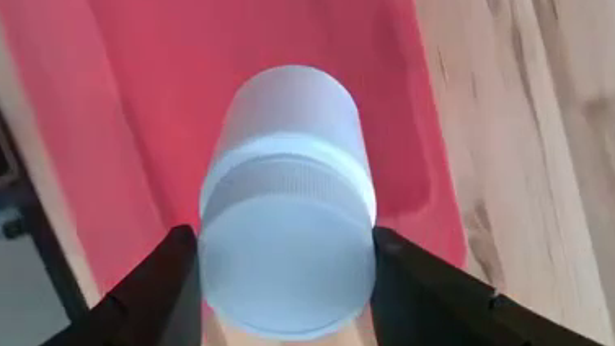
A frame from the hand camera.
The distance between the lens and the point at column 53, row 147 is 33 centimeters.
From the lens, the point at column 553, row 87 is about 27 centimeters away.
The segment joining the point at column 53, row 147 and the point at column 553, row 87 has a length of 29 centimeters.
From the lens, the point at column 464, row 79 is about 27 centimeters away.
The point at column 464, row 79 and the point at column 369, row 142 sit about 6 centimeters from each other.
From the viewpoint of this photo, the point at column 369, row 142 is 29 centimeters away.
Of the point at column 266, row 95 and the point at column 103, row 190, the more distant from the viewpoint is the point at column 103, row 190.
The image puts the point at column 309, row 137 at a depth of 11 centimeters.
